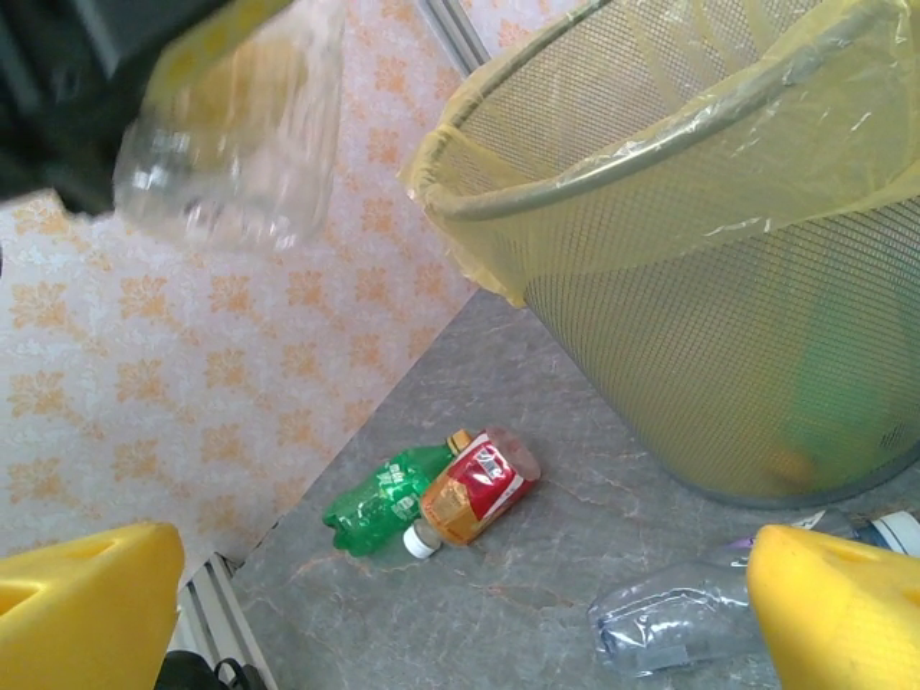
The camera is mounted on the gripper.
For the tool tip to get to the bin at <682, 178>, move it 3 in to the right, 1 in up and 5 in forward.
